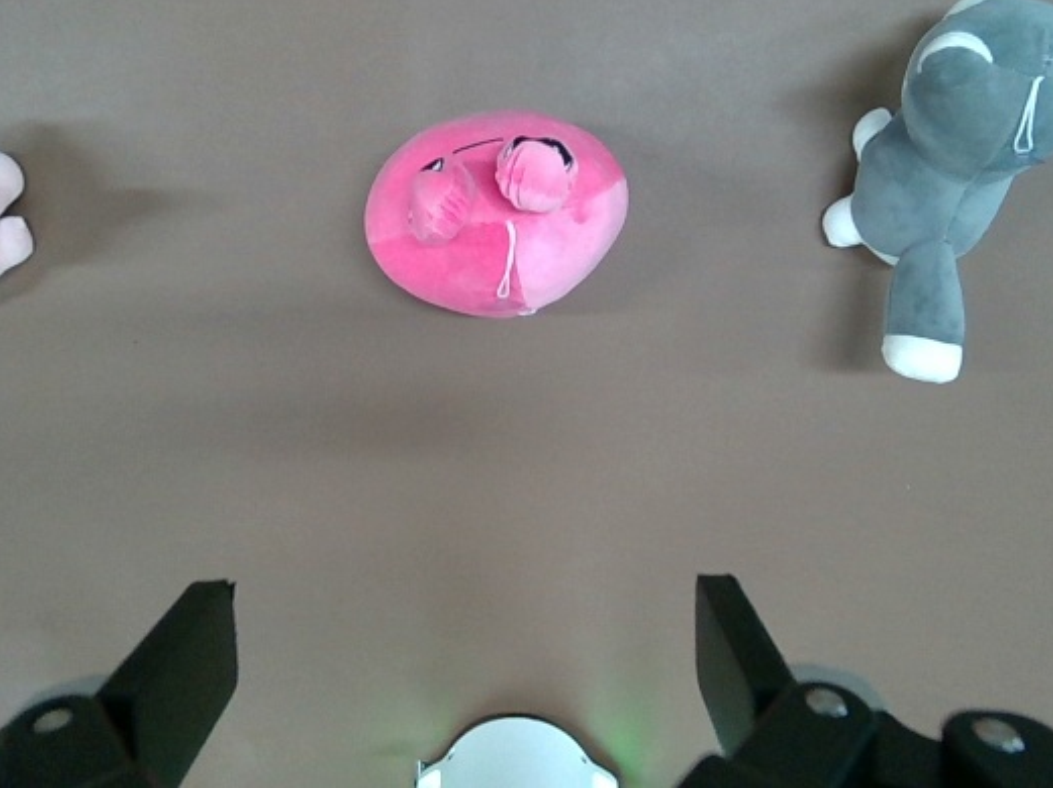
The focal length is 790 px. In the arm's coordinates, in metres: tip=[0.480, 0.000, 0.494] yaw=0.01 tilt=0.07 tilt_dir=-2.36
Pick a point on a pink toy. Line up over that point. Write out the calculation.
Pink toy: pixel (498, 207)
Spot straight below the gripper: (525, 300)
Offset right in the image ≈ -0.014 m
Offset up in the image ≈ 0.066 m
Image right, in the arm's axes = (cos(yaw), sin(yaw)) = (cos(0.01), sin(0.01)) = (1.000, 0.010)
Image up, in the arm's axes = (-sin(yaw), cos(yaw)) = (-0.010, 1.000)
Move = offset right * image right + offset up * image up = -0.014 * (1.000, 0.010) + 0.066 * (-0.010, 1.000) = (-0.015, 0.066) m
Goal = tip + move = (0.480, 0.000) + (-0.015, 0.066) = (0.465, 0.066) m
Distance to move = sqrt((-0.015)^2 + 0.066^2) = 0.068 m
Lined up already (within 0.02 m)? 0.068 >= 0.02, so no
